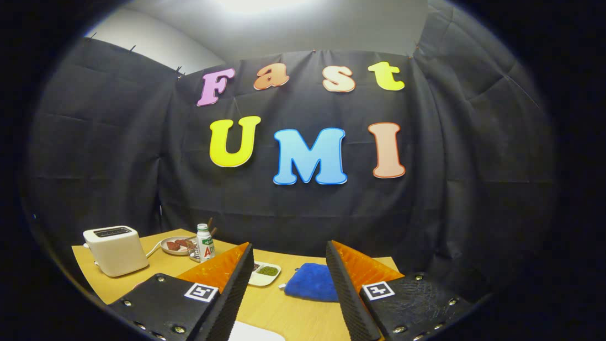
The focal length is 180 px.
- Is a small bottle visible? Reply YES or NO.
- YES.
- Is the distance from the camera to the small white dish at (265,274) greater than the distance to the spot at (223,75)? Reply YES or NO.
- NO.
